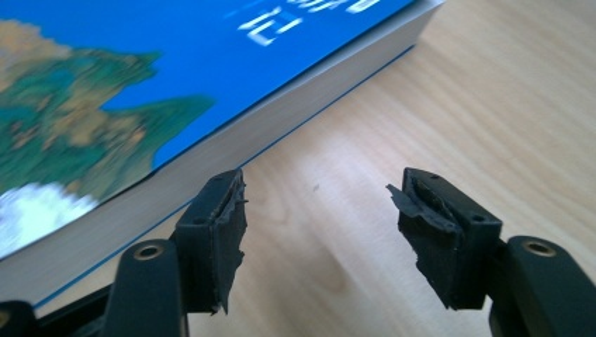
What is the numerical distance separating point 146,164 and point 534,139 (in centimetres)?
20.3

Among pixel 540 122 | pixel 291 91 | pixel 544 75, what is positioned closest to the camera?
pixel 291 91

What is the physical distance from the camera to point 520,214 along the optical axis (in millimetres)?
152

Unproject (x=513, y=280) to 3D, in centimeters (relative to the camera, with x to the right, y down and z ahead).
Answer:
(4.3, 2.2, 6.1)

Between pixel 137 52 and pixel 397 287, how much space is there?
14.9 centimetres

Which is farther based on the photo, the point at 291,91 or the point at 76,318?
the point at 291,91

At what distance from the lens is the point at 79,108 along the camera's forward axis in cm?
11.3

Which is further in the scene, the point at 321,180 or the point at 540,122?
the point at 540,122

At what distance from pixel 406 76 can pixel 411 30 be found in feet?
0.09

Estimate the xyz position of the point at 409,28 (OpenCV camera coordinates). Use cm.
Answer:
(6.2, -7.7, 16.7)

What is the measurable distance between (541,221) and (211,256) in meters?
0.16

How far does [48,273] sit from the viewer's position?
102 mm

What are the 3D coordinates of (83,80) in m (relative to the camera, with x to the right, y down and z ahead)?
(-0.085, -0.035, 0.120)

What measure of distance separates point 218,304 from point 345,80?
12.4cm

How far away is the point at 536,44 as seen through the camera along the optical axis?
8.62 inches

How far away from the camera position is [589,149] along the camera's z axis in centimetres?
17.7

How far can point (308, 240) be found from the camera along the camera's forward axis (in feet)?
0.44

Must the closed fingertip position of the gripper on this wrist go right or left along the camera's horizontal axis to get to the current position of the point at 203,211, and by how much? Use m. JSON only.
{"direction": "left", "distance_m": 0.031}

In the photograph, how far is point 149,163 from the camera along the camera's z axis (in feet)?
0.34

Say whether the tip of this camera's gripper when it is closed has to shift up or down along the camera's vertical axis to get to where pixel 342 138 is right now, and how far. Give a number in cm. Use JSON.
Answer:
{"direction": "up", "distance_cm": 2.2}

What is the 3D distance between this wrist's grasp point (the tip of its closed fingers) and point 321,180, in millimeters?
35

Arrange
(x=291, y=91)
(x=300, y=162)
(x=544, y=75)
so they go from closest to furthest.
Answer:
(x=291, y=91) < (x=300, y=162) < (x=544, y=75)

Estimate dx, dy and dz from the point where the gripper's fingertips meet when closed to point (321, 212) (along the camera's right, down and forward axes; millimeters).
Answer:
(2, 14, 27)

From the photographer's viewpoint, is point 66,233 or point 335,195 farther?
point 335,195

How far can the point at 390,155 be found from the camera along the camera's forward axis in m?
0.16

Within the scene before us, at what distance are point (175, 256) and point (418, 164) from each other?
131mm

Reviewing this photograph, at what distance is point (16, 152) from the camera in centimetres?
10.2
